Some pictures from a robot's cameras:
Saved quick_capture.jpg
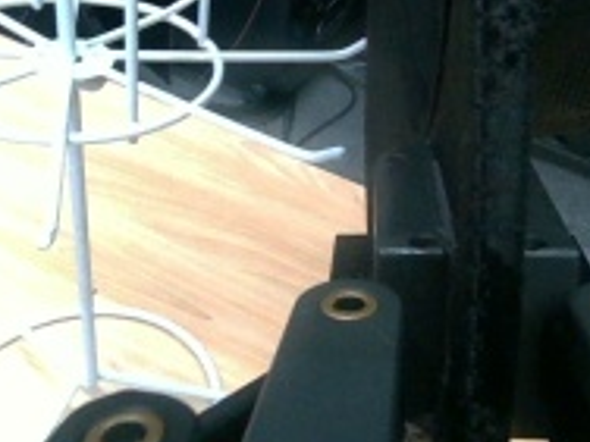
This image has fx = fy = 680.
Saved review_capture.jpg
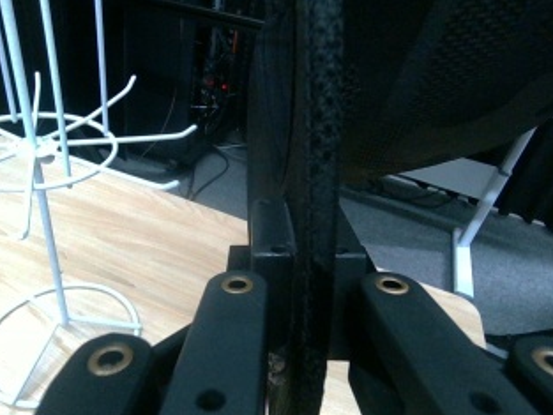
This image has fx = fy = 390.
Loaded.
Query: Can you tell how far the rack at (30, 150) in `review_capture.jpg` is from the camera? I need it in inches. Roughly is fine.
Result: 9
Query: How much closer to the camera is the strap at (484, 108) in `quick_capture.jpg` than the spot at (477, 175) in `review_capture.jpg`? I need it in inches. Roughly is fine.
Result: 63
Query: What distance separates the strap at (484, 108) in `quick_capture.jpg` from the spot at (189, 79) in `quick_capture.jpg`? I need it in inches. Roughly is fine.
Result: 77
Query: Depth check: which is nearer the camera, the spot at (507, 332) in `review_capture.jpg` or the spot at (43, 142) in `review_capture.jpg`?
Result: spot at (43, 142) in `review_capture.jpg`
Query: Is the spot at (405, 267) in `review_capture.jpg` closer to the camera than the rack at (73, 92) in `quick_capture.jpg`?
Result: No.
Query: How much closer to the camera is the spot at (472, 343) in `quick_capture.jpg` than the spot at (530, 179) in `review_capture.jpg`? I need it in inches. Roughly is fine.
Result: 77
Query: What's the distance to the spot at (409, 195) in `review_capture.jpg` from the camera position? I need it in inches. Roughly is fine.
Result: 86
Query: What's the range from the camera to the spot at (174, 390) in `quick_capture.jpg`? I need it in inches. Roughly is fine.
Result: 15
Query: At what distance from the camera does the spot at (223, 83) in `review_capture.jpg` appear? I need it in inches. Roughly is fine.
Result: 82
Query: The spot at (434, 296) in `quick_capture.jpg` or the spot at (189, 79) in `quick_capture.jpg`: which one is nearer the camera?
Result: spot at (434, 296) in `quick_capture.jpg`
